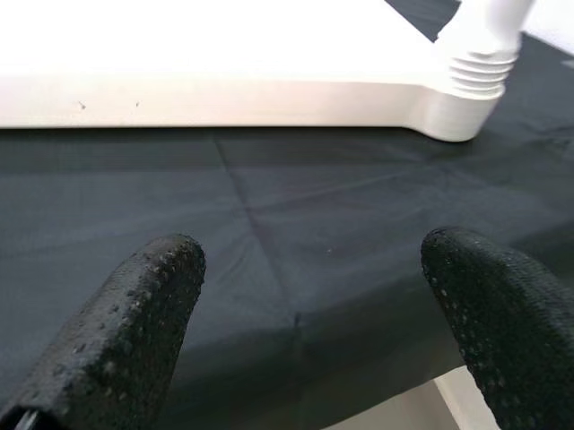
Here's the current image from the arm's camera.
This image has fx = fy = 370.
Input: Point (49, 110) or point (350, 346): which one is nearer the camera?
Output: Point (350, 346).
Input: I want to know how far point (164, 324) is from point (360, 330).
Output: 0.120 m.
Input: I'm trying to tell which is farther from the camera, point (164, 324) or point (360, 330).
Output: Point (360, 330).
